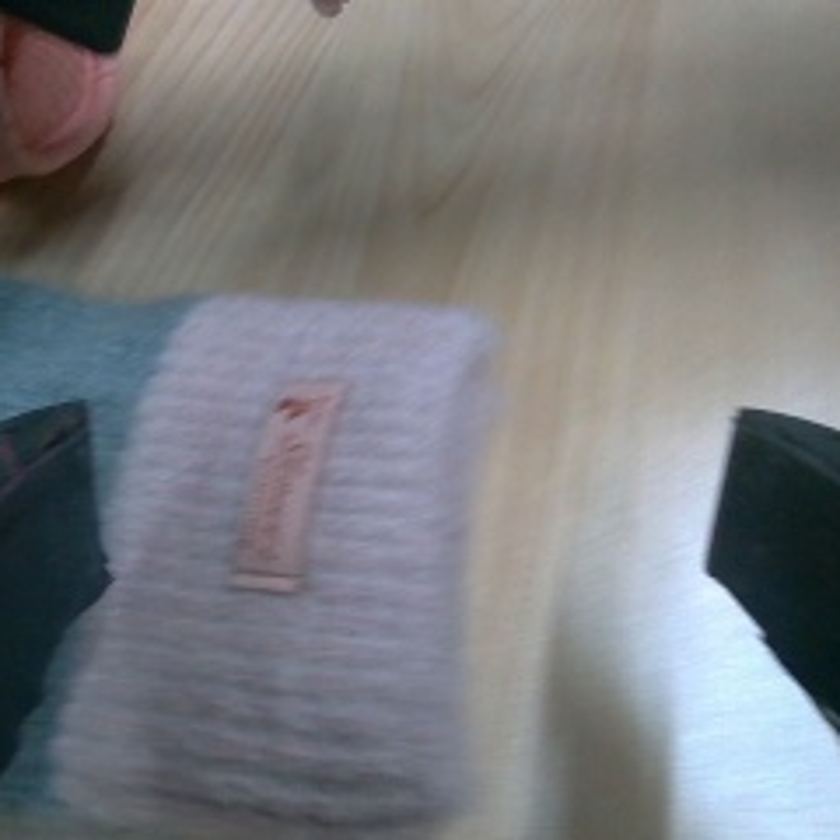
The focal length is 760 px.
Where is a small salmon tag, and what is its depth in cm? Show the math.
Position in the image: (302, 421)
Endpoints: (256, 476), (313, 490)
Apparent size = √((313 - 256)² + (490 - 476)²) = 59 px
Real size ≈ 1.0 cm
Depth = focal length · real size / apparent size = 760 · 1.0 / 59 = 12.9 cm
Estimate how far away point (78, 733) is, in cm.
10.3
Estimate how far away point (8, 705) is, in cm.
7.4
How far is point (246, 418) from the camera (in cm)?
13.7
